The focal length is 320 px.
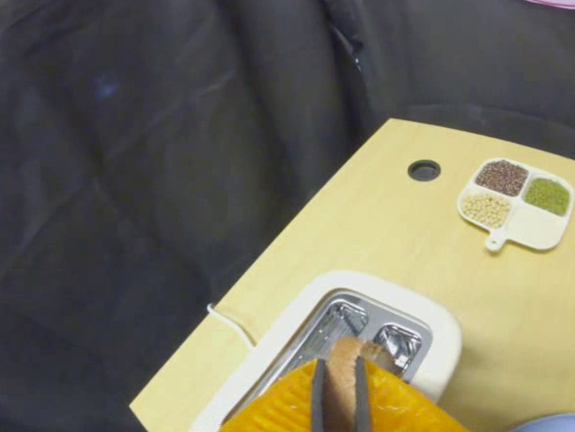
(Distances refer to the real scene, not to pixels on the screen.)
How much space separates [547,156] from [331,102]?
1.561ft

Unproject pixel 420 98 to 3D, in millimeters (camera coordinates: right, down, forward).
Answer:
(295, -325, 658)

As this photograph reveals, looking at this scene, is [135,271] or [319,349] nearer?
[319,349]

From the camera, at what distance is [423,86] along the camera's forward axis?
0.628 m

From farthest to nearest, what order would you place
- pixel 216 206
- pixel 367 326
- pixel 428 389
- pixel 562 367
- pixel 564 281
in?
1. pixel 216 206
2. pixel 564 281
3. pixel 562 367
4. pixel 367 326
5. pixel 428 389

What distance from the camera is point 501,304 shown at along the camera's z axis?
0.948ft

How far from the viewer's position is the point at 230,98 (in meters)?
0.574

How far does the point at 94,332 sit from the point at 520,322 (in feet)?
2.351

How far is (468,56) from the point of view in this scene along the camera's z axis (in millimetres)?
495

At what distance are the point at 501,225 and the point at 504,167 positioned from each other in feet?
0.438

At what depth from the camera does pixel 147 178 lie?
535 millimetres

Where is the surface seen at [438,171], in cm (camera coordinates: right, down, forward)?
(24.4, -8.8, 47.9)

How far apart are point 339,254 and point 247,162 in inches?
12.28

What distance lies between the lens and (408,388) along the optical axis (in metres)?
0.101

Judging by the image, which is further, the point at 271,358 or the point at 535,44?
the point at 535,44

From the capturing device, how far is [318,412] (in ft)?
0.294

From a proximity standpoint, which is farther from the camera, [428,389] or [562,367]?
[562,367]

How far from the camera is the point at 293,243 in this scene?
0.489 metres

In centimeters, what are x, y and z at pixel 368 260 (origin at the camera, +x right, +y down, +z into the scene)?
(10.6, 6.7, 40.9)

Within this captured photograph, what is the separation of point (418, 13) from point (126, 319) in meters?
0.915

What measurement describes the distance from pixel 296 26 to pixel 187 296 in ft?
2.247

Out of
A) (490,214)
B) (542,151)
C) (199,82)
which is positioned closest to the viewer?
(490,214)

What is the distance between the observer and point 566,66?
0.347 metres
